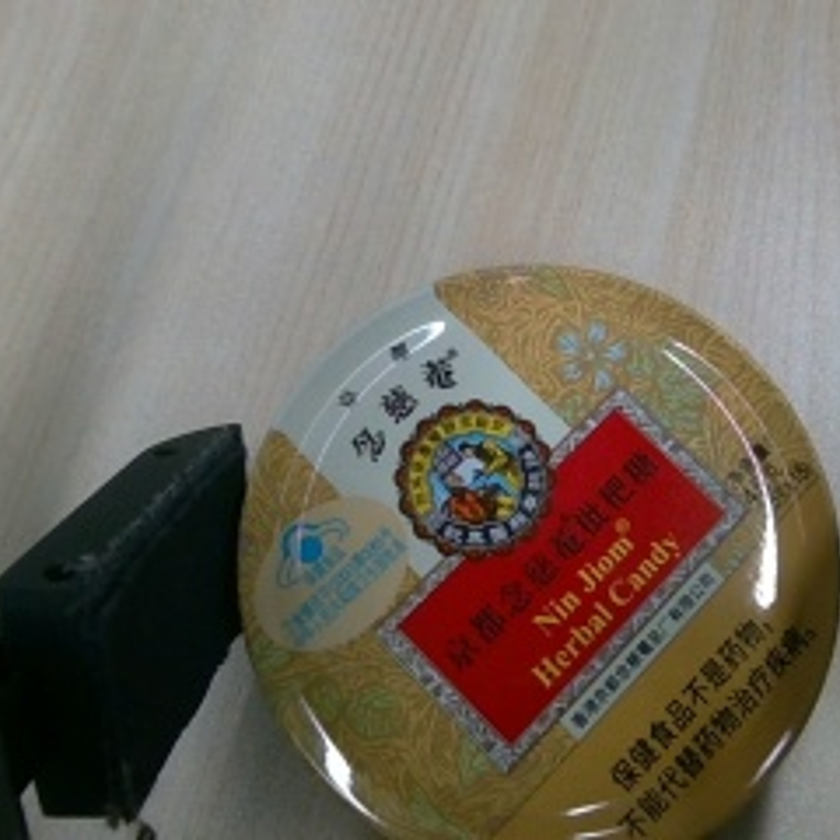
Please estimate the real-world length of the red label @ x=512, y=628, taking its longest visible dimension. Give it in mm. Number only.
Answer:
36
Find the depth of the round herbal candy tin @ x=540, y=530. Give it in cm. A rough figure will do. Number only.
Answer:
9
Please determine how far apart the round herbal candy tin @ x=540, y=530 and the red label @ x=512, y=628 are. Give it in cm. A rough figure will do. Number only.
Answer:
1
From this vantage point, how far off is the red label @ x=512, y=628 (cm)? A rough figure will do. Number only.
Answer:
9
